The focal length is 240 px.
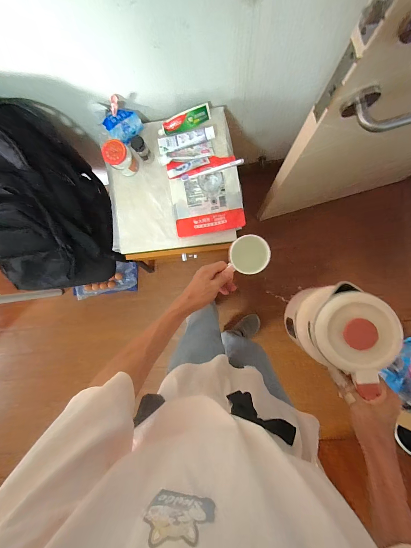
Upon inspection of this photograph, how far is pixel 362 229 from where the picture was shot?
4.617 ft

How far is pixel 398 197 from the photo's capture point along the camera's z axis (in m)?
1.262

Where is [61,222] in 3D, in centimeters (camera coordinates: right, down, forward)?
(-48.2, -17.2, 81.6)

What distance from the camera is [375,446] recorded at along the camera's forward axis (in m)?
0.365

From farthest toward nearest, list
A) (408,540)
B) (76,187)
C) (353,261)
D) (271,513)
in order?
(353,261), (76,187), (408,540), (271,513)

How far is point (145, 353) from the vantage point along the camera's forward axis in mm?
409

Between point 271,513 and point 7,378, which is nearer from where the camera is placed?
point 271,513

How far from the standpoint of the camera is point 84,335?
5.450 ft

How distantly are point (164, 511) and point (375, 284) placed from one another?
150.5cm

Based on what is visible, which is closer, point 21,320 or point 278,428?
point 278,428

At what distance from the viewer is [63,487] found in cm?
22.8

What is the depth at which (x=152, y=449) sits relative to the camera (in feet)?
1.050

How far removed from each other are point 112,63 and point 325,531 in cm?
96.0

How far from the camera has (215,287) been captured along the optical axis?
506 millimetres

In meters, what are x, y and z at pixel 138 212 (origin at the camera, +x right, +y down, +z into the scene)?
(-0.221, -0.203, 0.809)

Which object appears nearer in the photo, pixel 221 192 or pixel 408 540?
pixel 408 540

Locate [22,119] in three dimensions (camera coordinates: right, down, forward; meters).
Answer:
(-0.478, -0.403, 0.639)

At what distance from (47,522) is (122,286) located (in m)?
1.225

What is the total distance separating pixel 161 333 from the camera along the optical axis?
43.8 centimetres

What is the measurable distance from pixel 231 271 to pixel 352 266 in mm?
1222

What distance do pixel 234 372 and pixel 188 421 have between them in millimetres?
194

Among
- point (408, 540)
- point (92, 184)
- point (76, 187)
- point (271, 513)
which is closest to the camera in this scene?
point (271, 513)

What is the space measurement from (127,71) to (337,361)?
0.831 meters
